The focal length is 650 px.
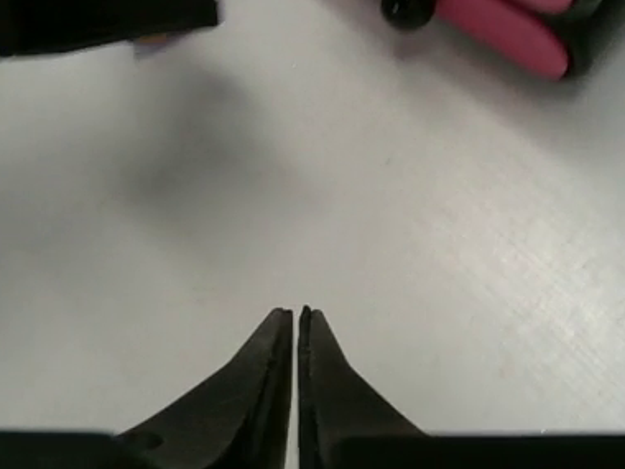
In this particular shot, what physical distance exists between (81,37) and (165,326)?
0.615ft

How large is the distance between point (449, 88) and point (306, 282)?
0.443ft

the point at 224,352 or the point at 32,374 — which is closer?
the point at 224,352

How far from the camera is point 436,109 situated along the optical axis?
1.184 feet

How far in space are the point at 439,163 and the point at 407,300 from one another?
0.253ft

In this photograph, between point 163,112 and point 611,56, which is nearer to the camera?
point 611,56

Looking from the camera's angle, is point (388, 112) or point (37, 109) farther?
point (37, 109)

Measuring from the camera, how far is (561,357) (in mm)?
306

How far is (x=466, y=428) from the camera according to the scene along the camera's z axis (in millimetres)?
311

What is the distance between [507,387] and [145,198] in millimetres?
243

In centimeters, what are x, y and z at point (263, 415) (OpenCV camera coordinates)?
(-0.7, 2.5, 8.7)

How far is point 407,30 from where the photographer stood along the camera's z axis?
13.66 inches

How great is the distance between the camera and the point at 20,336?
0.412 meters

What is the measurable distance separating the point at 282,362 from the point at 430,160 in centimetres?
26.0

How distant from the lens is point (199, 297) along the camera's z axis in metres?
0.378

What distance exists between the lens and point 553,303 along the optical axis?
1.030 ft

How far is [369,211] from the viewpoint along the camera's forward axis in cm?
35.8

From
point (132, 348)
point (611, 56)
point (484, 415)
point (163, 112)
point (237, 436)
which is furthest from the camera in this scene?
point (163, 112)

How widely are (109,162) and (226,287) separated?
12.5cm

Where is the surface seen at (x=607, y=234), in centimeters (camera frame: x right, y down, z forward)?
(14.6, 0.0, 31.4)

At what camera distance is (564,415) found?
0.299 metres

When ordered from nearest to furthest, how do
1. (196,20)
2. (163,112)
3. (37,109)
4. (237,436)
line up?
1. (237,436)
2. (196,20)
3. (163,112)
4. (37,109)

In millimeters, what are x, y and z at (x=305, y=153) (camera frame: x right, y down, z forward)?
(-4, -47, 381)
